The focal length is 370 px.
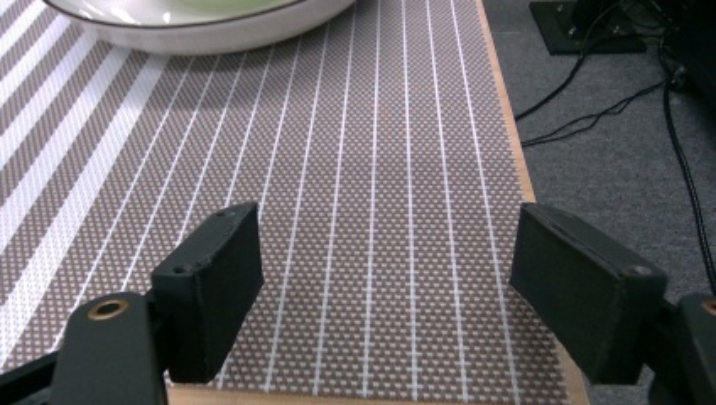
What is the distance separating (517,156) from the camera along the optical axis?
0.446 feet

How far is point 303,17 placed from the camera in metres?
0.149

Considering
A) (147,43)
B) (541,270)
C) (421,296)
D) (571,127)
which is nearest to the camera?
(541,270)

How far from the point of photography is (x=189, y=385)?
9.3cm

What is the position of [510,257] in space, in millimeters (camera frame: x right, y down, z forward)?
(48, 17, 114)

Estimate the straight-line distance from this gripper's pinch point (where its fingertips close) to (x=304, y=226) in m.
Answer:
0.029

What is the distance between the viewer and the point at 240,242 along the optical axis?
81mm

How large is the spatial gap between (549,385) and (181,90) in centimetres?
17.7

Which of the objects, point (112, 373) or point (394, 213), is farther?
point (394, 213)

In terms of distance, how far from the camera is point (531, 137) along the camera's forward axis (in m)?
1.011

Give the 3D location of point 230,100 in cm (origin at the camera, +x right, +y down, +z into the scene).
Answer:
(-5.5, -4.5, 16.0)

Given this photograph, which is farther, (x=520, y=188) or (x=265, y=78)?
(x=265, y=78)

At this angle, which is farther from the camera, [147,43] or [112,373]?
[147,43]

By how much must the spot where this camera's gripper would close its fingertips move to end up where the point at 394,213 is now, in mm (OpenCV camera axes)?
(4, -3, 13)

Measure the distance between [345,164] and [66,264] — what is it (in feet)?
0.326

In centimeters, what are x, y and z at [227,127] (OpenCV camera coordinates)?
(-5.4, -3.1, 15.1)

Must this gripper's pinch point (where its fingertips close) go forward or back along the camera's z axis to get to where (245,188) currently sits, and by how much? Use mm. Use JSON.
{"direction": "forward", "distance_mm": 21}

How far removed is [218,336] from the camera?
0.071 metres

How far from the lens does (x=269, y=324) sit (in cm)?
10.6

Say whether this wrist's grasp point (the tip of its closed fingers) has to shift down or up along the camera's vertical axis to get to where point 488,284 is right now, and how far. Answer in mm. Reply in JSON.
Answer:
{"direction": "down", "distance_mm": 18}

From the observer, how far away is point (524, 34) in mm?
1264

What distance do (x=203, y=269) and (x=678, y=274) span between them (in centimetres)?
102.4

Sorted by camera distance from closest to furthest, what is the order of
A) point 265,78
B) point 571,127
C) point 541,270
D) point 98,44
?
point 541,270 → point 265,78 → point 98,44 → point 571,127

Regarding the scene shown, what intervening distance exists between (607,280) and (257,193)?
0.349 ft

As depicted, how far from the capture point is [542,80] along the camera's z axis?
1134 millimetres

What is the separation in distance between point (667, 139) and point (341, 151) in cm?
120.0

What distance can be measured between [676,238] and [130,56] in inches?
42.12
